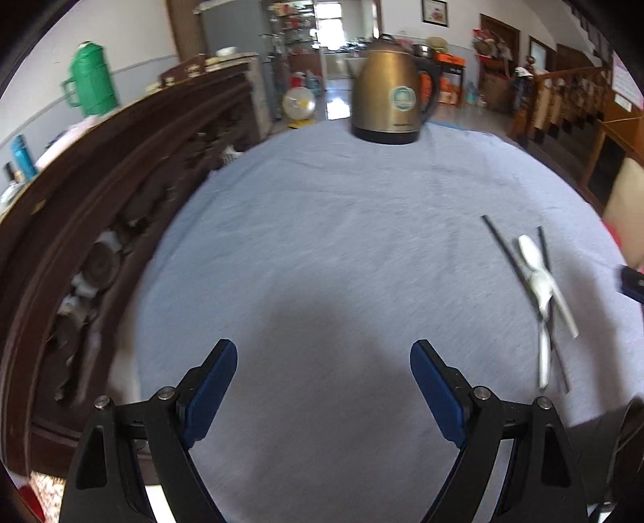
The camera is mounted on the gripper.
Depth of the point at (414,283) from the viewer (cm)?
That's 24.4 cm.

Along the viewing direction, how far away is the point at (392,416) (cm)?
That's 17.1 cm.

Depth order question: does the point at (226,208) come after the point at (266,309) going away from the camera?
Yes

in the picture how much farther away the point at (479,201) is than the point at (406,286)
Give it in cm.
The point at (479,201) is farther by 7.7 cm.

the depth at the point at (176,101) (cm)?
Maybe 30.7 cm.

